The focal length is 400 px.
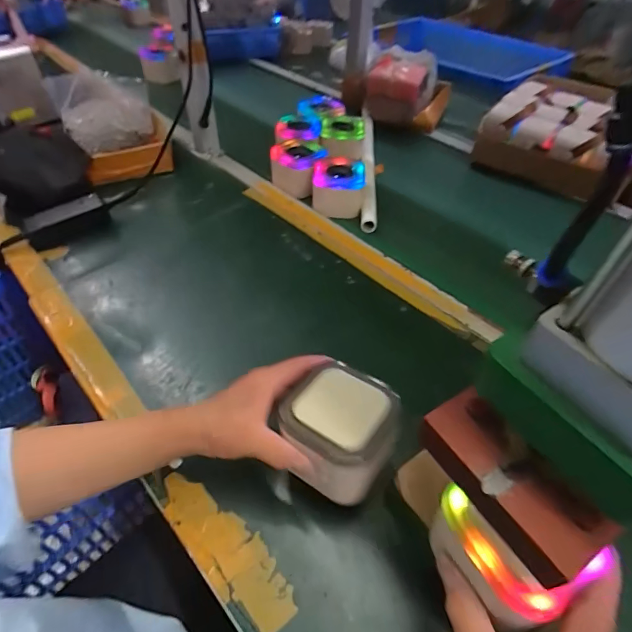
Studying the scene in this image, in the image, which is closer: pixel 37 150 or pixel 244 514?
pixel 244 514

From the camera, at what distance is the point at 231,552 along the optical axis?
0.356 meters

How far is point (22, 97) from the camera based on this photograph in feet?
2.733

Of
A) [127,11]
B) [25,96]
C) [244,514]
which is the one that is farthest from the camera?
[127,11]

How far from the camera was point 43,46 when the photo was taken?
126.4 centimetres

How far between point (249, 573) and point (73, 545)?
40.4 cm

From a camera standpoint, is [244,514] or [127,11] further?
[127,11]

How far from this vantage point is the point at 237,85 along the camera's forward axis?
1124mm

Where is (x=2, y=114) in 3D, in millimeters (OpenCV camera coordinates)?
(-695, -446, 892)

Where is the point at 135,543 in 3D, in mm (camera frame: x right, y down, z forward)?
(-234, 295, 521)

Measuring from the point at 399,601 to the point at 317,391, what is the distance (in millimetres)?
184

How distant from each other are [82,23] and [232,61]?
81.2 centimetres

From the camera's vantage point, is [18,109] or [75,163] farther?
[18,109]

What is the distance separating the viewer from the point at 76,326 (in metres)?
0.519

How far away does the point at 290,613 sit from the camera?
1.075 feet

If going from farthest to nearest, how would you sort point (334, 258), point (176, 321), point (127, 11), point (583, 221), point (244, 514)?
point (127, 11) > point (334, 258) > point (176, 321) > point (244, 514) > point (583, 221)

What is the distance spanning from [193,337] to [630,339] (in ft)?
1.511

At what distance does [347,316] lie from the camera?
1.834 ft

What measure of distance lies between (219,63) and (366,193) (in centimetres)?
83.1

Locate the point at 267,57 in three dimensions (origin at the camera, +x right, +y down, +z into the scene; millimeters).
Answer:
(-154, -827, 1289)

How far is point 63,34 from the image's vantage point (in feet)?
4.637

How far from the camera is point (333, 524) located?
367 millimetres
